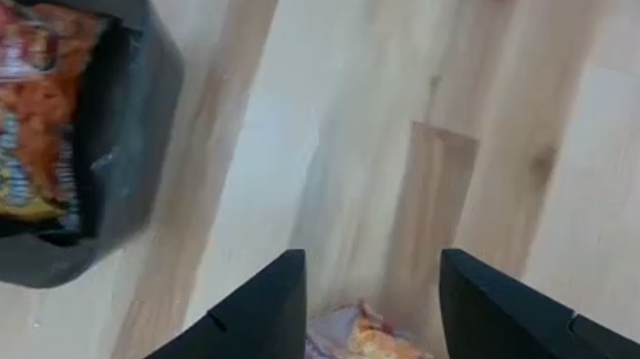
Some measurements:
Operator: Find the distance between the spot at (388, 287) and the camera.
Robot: 29.1 centimeters
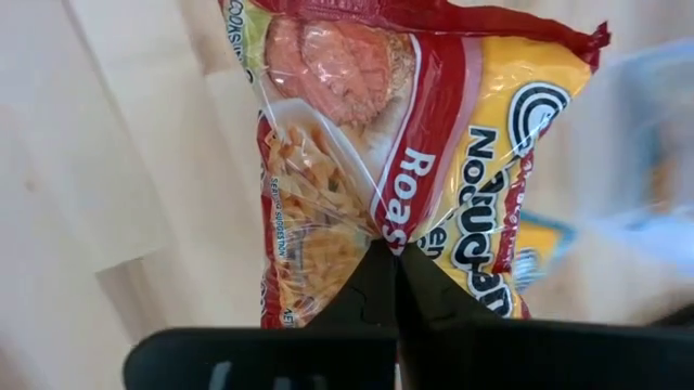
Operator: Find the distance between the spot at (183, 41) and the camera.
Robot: 16.9 centimeters
